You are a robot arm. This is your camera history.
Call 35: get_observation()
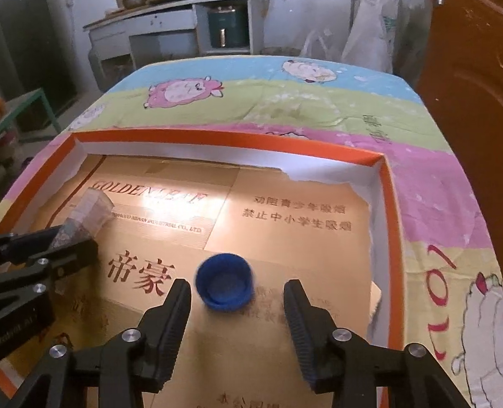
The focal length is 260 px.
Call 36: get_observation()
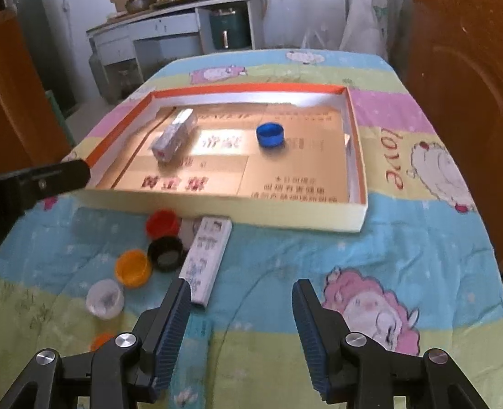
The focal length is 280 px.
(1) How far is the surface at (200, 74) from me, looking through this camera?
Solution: 21.2 inches
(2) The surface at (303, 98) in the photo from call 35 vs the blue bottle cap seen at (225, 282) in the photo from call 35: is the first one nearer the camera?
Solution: no
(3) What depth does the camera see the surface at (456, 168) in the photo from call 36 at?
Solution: 10.4 inches
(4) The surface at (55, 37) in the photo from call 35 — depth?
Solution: 61.3 inches
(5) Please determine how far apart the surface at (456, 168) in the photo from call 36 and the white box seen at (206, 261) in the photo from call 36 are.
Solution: 11.5 inches
